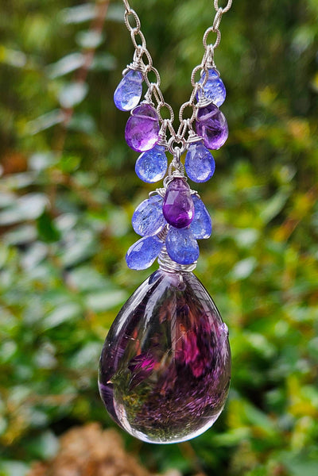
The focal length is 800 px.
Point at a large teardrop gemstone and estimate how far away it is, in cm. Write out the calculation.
Location: (165, 360)
Edge pixels: (157, 441), (176, 273)
Span in the image = sqrt((176 - 157)**2 + (441 - 273)**2) = 169 px
Physical span ~ 2.9 cm
Distance from the camera = focal length * physical span / span in the image = 800 * 2.9 / 169 = 13.7 cm
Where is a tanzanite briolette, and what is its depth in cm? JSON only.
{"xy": [129, 90], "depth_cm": 14.3}
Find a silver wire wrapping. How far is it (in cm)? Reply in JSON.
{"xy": [172, 264], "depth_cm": 14.3}
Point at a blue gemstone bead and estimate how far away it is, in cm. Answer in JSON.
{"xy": [200, 220], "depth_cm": 14.6}
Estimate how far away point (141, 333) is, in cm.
13.9
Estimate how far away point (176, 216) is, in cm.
13.7
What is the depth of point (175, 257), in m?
0.139
